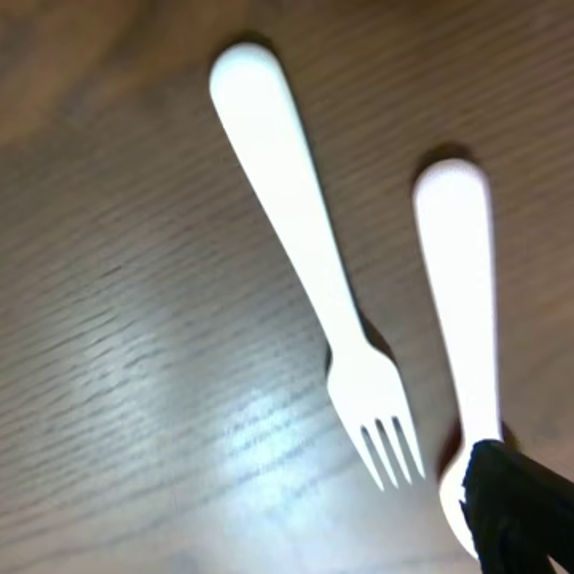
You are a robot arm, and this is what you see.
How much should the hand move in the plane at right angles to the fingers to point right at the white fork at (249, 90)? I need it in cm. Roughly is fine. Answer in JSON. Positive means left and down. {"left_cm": -1, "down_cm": -6}
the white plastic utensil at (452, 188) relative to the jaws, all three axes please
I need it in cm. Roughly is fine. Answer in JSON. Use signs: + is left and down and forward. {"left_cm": -7, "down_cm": -3, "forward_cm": 9}
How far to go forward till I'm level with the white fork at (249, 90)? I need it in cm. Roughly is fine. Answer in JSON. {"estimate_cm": 9}
